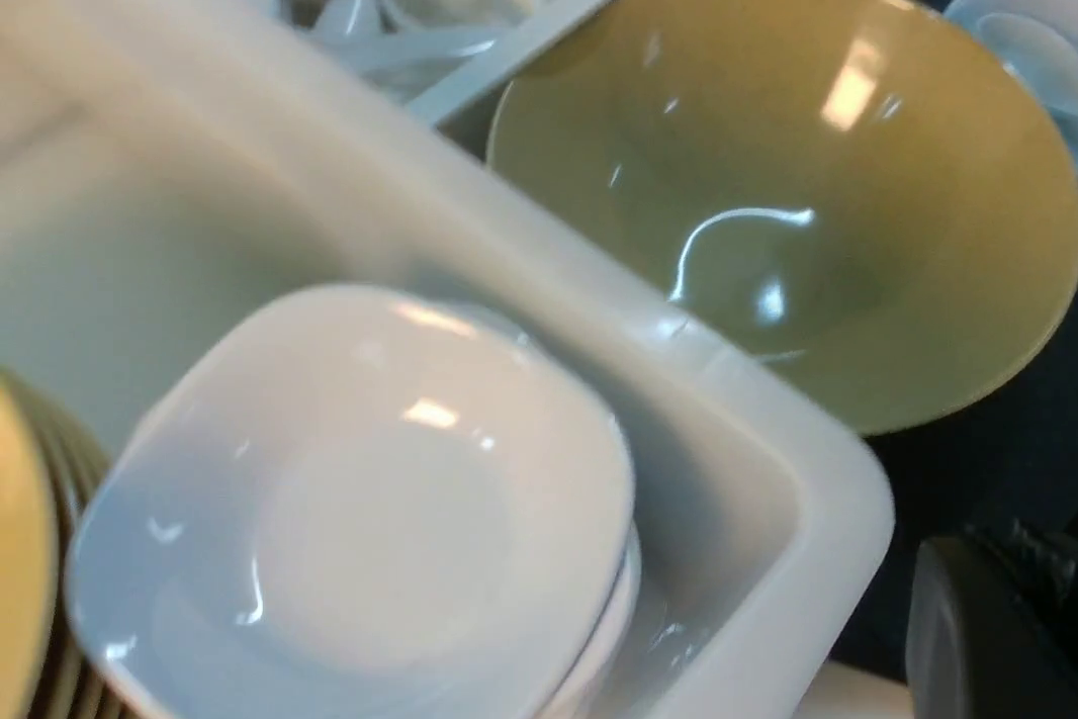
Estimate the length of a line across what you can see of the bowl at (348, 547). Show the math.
Physical size ≈ 13.1 cm
Edge pixels: (91, 504), (631, 506)
Size in pixels = √((631 - 91)² + (506 - 504)²) = 540 px
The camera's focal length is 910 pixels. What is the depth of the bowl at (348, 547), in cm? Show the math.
Depth = focal length × physical size / size in pixels = 910 × 13.1 / 540 = 22.1 cm
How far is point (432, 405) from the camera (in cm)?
25.2
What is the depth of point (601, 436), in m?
0.24
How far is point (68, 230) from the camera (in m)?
0.40
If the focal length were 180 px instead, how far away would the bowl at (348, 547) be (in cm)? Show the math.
Depth = focal length × physical size / size in pixels = 180 × 13.1 / 540 = 4.4 cm
